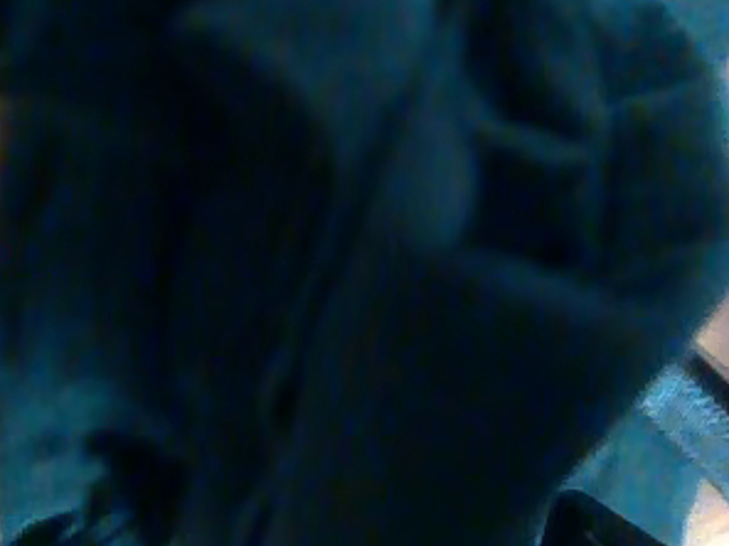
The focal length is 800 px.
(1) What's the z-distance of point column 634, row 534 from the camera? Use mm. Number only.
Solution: 86
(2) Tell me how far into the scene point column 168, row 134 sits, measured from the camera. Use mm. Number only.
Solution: 89
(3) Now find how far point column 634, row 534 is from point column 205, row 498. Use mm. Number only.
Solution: 47
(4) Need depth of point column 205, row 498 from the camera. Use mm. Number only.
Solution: 97
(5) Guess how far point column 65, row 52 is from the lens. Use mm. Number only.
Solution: 82
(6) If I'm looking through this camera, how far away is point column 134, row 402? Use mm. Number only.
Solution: 96
